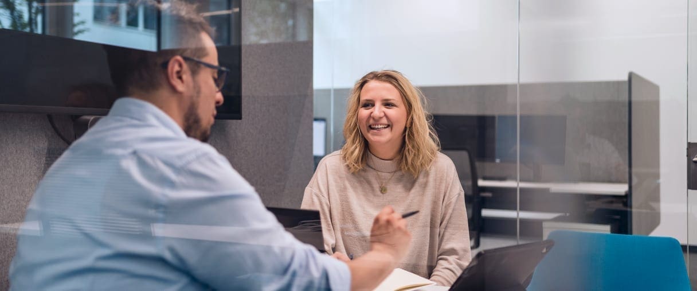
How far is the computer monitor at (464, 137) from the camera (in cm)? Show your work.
Edges: (433, 127), (495, 127)
Actual size ≈ 34.3 cm
Size in the image = 495 - 433 = 62 px
Focal length ≈ 550 px
Depth = focal length · actual size / size in the image = 550 · 34.3 / 62 = 304.3 cm
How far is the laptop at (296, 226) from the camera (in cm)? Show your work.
Edges: (266, 207), (323, 236)
Actual size ≈ 9.9 cm
Size in the image = √((323 - 266)² + (236 - 207)²) = 64 px
Depth = focal length · actual size / size in the image = 550 · 9.9 / 64 = 85.1 cm
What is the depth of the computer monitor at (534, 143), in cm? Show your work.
Edges: (494, 139), (566, 139)
Actual size ≈ 33.5 cm
Size in the image = 566 - 494 = 72 px
Depth = focal length · actual size / size in the image = 550 · 33.5 / 72 = 255.9 cm
